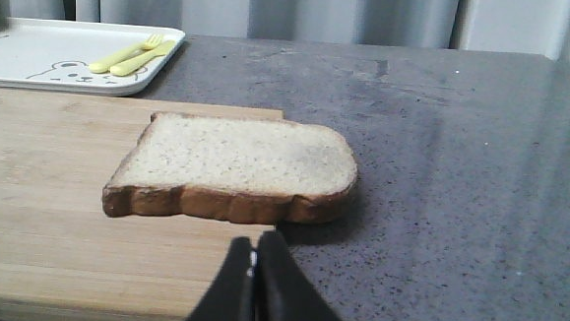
the wooden cutting board seen at [32, 253] L/R:
left
end effector lateral offset to the bread seen at [222, 168]:
left by 2.1 cm
